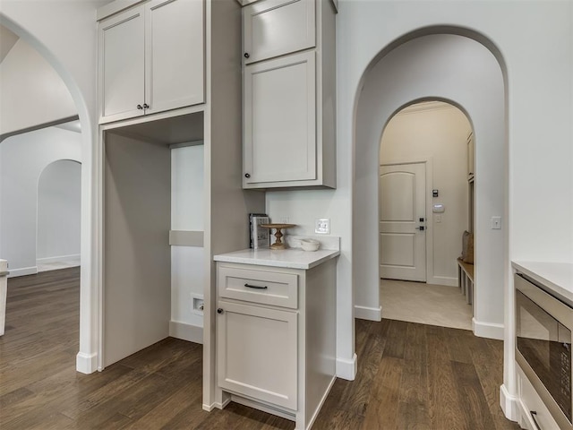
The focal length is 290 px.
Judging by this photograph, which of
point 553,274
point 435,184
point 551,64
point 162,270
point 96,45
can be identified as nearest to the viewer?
point 553,274

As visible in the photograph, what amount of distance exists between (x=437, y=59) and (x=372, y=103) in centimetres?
72

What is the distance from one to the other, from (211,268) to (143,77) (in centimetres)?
138

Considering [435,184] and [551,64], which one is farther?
[435,184]

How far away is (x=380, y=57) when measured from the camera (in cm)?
209

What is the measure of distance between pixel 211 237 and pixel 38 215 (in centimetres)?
715

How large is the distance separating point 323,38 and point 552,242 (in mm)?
1786

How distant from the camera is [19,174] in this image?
5211 mm

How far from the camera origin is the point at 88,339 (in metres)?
2.14

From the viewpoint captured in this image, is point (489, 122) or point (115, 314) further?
point (489, 122)

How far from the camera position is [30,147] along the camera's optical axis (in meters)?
5.34

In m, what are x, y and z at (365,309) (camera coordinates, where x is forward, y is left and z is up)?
(3.22, -0.87, -1.04)

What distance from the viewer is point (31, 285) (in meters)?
4.60

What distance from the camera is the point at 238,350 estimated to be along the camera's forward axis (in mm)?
1707

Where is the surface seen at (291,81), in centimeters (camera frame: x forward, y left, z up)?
(189, -3, 87)

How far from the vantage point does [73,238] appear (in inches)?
291

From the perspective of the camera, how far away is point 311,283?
1.62 meters

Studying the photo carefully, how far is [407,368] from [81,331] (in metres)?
2.45

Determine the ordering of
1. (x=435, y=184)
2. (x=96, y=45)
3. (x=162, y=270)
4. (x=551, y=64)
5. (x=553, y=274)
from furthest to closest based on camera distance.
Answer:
(x=435, y=184)
(x=162, y=270)
(x=96, y=45)
(x=551, y=64)
(x=553, y=274)

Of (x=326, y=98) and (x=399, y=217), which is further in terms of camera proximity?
(x=399, y=217)

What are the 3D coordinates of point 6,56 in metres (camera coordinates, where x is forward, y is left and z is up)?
(3.11, 2.98, 1.68)

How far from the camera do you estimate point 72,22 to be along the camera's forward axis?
6.68ft

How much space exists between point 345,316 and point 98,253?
73.3 inches
